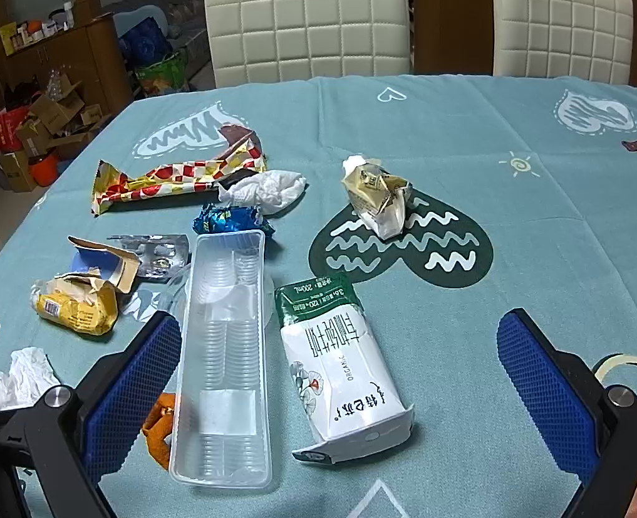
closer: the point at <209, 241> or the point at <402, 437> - The point at <402, 437>
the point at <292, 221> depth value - 340 millimetres
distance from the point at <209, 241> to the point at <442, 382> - 186 millimetres
